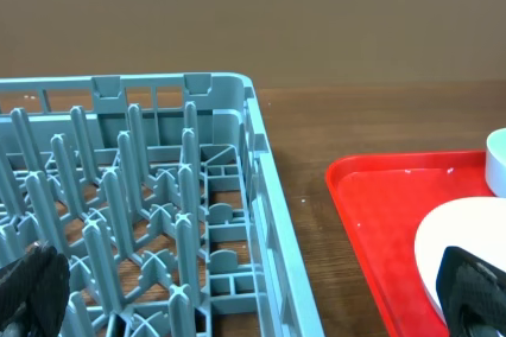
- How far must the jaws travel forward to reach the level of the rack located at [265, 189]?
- 11.6 centimetres
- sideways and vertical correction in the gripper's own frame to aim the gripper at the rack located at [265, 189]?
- 0.7 centimetres to the right / 5.7 centimetres down
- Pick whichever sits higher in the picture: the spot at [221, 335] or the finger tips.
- the finger tips
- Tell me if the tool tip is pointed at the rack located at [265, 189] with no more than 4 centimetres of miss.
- no
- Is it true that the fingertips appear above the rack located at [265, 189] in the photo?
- no
